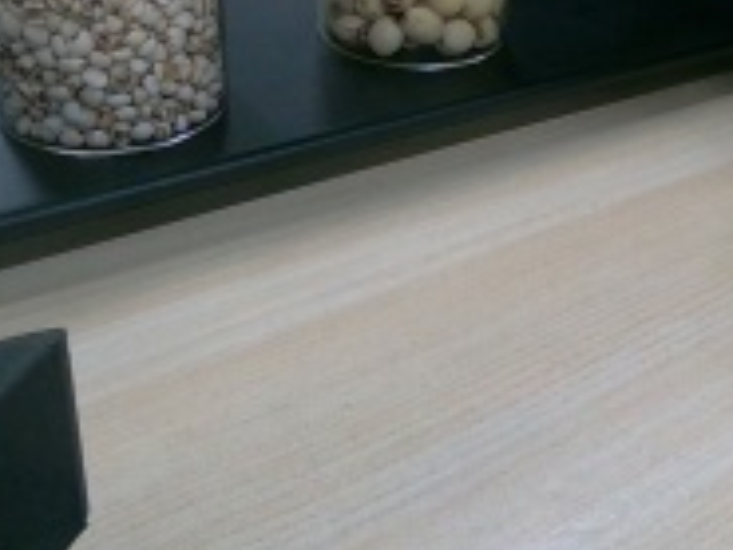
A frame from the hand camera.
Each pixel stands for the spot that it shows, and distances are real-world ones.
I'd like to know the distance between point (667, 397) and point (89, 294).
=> 0.138 meters
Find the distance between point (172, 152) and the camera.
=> 0.245 meters
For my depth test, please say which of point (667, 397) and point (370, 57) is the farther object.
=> point (370, 57)
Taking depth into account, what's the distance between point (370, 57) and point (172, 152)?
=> 0.086 meters
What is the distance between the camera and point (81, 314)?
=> 0.205 meters
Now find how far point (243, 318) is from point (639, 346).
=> 0.095 meters
